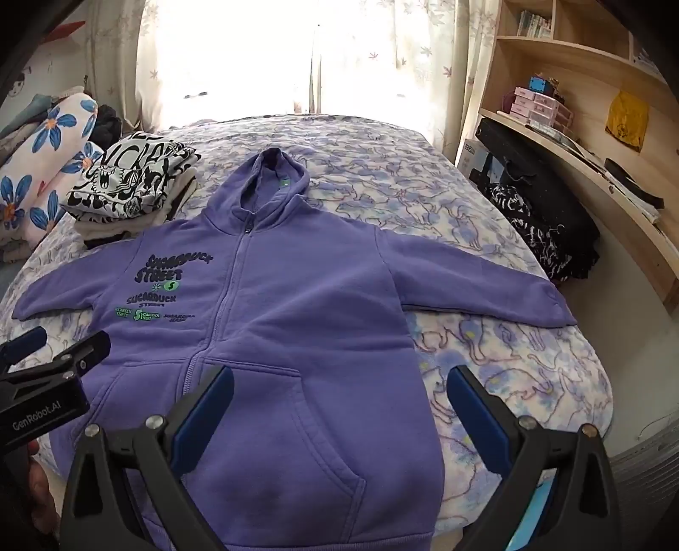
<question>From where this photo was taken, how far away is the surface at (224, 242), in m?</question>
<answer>0.426</answer>
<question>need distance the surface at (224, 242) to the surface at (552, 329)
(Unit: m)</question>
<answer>0.619</answer>
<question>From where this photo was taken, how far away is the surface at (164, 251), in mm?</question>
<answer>397</answer>
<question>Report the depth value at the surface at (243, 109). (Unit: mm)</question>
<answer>1134</answer>
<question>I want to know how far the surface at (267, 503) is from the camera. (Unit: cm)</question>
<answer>16.3</answer>
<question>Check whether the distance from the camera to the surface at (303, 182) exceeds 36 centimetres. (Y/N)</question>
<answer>Y</answer>
